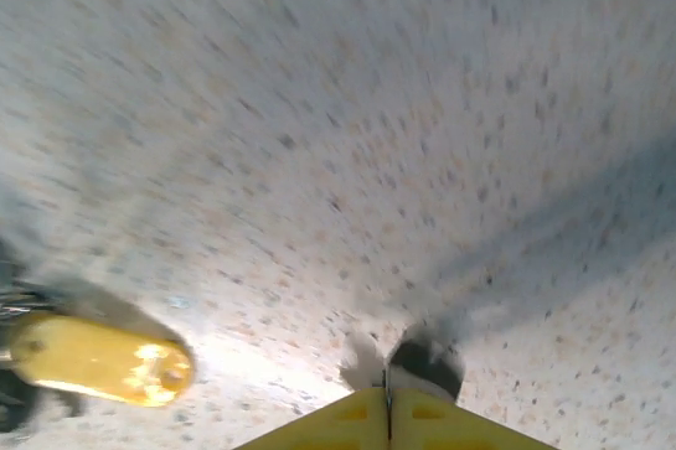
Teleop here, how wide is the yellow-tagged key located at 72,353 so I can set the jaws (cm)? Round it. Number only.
2
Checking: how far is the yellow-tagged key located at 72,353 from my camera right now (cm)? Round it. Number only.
15
